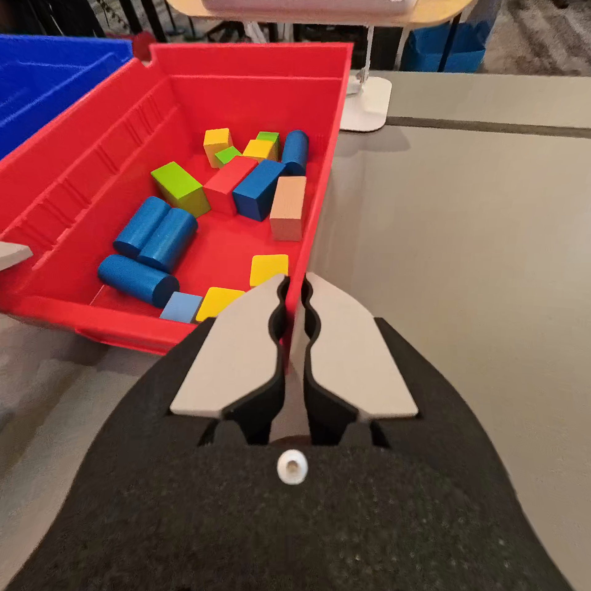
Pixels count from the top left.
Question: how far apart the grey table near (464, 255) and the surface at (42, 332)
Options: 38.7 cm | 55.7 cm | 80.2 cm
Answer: 38.7 cm

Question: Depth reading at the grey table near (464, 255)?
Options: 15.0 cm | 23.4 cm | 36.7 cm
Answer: 23.4 cm

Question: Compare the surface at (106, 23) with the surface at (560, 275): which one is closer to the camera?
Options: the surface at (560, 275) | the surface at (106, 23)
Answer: the surface at (560, 275)

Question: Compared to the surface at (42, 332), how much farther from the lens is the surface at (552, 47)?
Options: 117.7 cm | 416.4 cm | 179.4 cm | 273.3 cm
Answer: 179.4 cm

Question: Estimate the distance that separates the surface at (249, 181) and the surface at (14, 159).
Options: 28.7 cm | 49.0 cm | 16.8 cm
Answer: 16.8 cm

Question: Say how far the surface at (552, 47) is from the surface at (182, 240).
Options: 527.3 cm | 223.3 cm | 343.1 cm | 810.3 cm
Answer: 343.1 cm

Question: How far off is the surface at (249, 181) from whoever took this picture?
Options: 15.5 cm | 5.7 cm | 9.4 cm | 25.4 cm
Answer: 25.4 cm

